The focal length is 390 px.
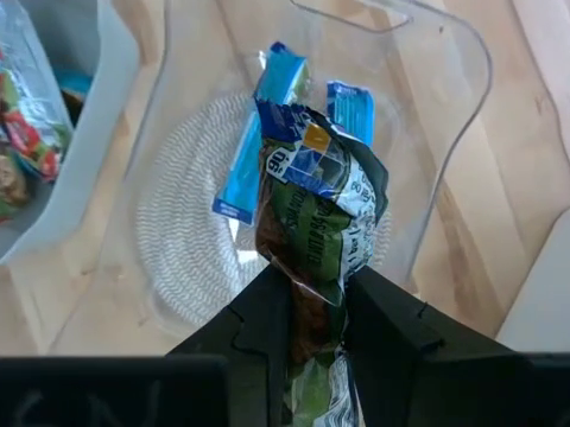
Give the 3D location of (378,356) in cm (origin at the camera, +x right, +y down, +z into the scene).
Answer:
(1.8, 2.8, 7.5)

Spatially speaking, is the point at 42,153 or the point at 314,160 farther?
the point at 42,153

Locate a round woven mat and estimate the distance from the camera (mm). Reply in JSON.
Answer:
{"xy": [187, 220], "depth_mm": 301}

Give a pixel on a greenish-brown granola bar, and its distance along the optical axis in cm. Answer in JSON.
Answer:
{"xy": [316, 220], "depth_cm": 8.7}

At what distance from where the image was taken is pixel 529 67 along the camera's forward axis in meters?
0.30

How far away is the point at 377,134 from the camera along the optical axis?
0.30 metres

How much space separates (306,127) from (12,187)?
0.27 m

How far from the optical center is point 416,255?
303 mm

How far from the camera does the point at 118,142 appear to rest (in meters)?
0.31

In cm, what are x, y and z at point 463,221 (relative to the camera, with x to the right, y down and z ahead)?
(13.9, 0.6, 30.1)

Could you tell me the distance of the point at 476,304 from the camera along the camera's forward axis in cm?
30.0

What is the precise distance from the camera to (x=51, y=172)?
258 millimetres

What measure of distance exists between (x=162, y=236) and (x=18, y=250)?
94mm

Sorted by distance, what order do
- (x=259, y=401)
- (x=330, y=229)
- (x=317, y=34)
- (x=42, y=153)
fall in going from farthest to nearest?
(x=317, y=34)
(x=42, y=153)
(x=330, y=229)
(x=259, y=401)

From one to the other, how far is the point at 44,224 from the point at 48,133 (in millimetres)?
61

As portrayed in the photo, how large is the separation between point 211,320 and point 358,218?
0.04m

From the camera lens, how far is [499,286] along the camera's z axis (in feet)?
0.98

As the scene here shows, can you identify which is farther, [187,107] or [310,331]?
[187,107]

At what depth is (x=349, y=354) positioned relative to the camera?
3.67 inches
